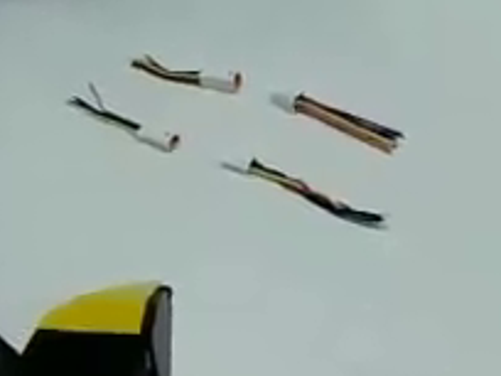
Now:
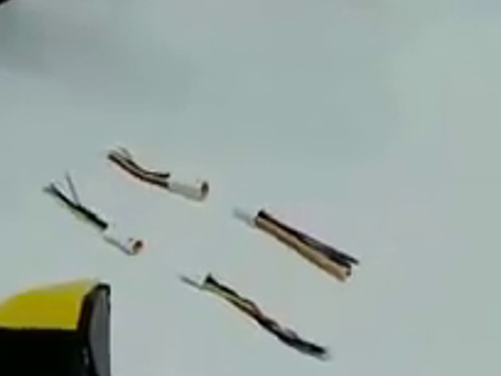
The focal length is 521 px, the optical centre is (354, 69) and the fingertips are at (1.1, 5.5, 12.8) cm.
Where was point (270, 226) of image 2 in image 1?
[310, 109]
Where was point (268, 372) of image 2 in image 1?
[325, 248]
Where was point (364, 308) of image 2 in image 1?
[414, 177]
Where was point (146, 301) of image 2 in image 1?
[188, 190]
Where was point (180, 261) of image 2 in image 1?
[220, 150]
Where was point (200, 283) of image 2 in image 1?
[243, 169]
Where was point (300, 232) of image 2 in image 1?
[342, 111]
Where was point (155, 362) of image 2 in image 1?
[205, 252]
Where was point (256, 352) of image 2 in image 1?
[309, 229]
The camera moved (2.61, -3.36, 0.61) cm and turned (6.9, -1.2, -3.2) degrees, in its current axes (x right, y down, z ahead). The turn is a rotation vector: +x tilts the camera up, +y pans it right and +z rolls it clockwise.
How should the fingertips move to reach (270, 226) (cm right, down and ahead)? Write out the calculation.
In image 1: (310, 109)
Lens distortion: too large to triangulate
Depth by eye ≈ 29.6 cm
Right of the camera ≈ -5.0 cm
Down from the camera ≈ 9.4 cm
Offset = (right, down, depth) - fingertips = (-5.0, 9.4, 29.6) - (1.1, 5.5, 12.8) = (-6.1, 3.9, 16.8) cm
Between the fingers? no
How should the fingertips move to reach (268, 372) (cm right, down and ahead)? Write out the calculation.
In image 1: (325, 248)
Lens distortion: too large to triangulate
Depth by eye ≈ 21.2 cm
Right of the camera ≈ -4.0 cm
Down from the camera ≈ 14.2 cm
Offset = (right, down, depth) - fingertips = (-4.0, 14.2, 21.2) - (1.1, 5.5, 12.8) = (-5.1, 8.7, 8.4) cm
Between the fingers? no
